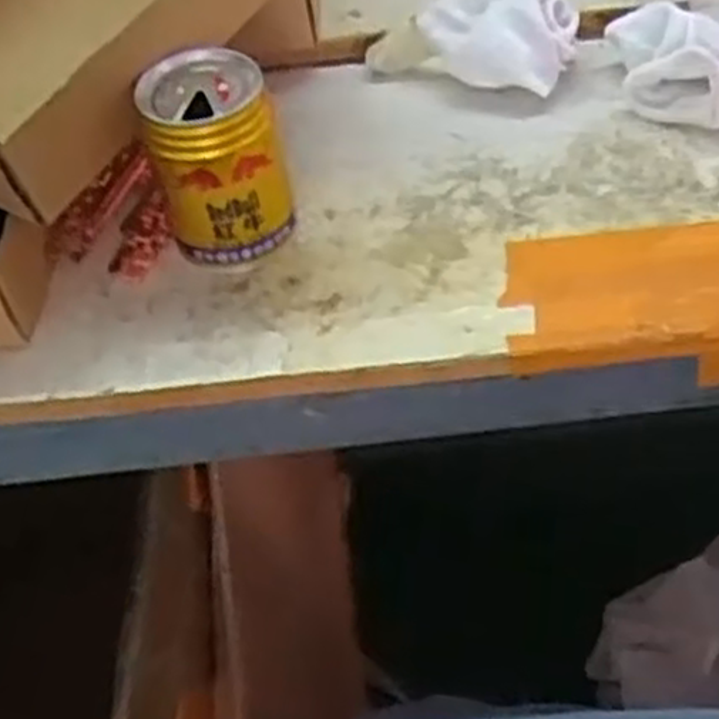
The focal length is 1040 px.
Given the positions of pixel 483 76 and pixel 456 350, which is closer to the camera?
pixel 456 350

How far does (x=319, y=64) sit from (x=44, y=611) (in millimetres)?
436

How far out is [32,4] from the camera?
585 millimetres

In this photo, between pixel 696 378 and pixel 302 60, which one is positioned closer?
pixel 696 378

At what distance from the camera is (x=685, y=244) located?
50.6 centimetres

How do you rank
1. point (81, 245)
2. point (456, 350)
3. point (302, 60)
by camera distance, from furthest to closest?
point (302, 60) > point (81, 245) > point (456, 350)

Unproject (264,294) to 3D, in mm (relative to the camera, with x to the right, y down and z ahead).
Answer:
(-46, -33, 519)

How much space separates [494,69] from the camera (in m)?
0.568

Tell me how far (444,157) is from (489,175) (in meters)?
0.028

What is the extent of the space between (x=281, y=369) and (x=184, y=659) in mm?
315

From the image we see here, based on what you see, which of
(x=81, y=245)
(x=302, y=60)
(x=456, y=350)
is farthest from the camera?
(x=302, y=60)

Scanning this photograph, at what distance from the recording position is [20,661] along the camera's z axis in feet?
2.552

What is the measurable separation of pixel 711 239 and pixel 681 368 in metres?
0.066

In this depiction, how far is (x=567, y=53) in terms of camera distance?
58.5 centimetres

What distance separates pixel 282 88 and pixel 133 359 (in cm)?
20.8

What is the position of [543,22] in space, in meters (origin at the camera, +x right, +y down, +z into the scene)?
(0.103, -0.189, 0.571)

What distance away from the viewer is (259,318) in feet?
1.673

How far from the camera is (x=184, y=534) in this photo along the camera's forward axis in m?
0.769

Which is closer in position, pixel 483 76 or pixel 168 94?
pixel 168 94

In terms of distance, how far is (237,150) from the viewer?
48.3 centimetres

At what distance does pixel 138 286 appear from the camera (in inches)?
20.90

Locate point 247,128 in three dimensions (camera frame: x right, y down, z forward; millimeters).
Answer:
(-51, -106, 480)

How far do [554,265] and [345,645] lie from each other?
570 mm
